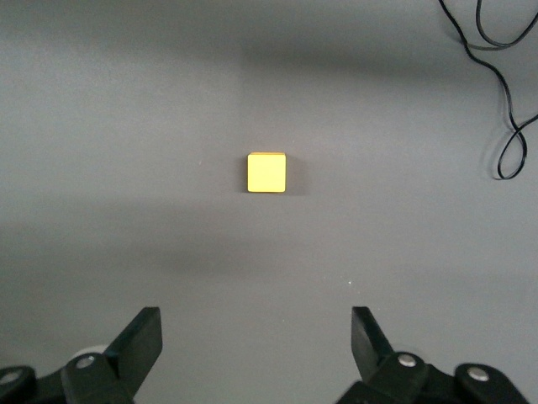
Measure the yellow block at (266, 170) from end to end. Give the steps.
Real size ≈ 5.3 cm
Edges: (266, 152), (266, 192)
Apparent size = 192 − 152 = 40 px
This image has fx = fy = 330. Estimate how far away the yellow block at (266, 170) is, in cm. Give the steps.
Depth = focal length × real size / apparent size = 330 × 5.3 / 40 = 43.7 cm
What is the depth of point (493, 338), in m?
0.535
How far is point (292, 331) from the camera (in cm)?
53.8
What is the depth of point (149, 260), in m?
0.516
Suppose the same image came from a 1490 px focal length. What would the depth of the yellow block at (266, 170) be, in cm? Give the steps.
Depth = focal length × real size / apparent size = 1490 × 5.3 / 40 = 197.4 cm
